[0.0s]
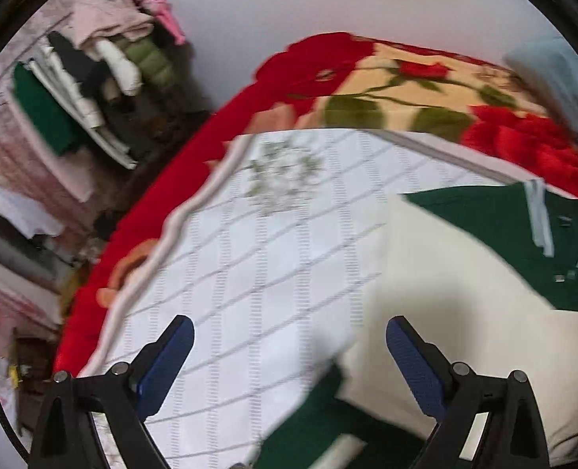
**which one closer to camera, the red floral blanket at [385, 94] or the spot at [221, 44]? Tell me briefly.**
Should be the red floral blanket at [385, 94].

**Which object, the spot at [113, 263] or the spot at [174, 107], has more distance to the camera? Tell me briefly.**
The spot at [174, 107] is further.

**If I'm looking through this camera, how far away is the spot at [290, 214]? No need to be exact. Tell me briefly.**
I'd say 14 inches.

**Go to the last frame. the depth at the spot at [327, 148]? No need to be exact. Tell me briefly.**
Around 16 inches.

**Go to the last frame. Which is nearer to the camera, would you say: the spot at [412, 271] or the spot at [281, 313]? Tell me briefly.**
The spot at [412, 271] is closest.

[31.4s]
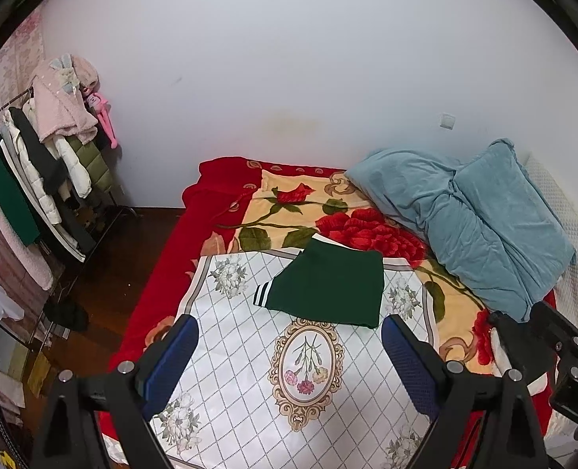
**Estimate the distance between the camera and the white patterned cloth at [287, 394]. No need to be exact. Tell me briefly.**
About 22 inches from the camera.

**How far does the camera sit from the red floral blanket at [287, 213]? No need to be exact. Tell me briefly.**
Its depth is about 42 inches.

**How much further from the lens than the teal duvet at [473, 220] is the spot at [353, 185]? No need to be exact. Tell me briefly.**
My estimate is 18 inches.

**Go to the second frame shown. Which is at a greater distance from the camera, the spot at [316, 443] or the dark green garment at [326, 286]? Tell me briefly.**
The dark green garment at [326, 286] is more distant.

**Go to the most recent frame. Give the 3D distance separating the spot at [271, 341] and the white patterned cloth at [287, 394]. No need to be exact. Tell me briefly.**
Estimated: 7 inches.

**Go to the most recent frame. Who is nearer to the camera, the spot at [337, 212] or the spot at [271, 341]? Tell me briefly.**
The spot at [271, 341] sits closer.

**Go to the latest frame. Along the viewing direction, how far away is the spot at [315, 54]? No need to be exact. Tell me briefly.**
The depth is 35 inches.

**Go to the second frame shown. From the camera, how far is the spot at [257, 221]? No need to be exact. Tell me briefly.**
The depth is 40 inches.

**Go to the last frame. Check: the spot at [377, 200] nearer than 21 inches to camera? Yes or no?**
No

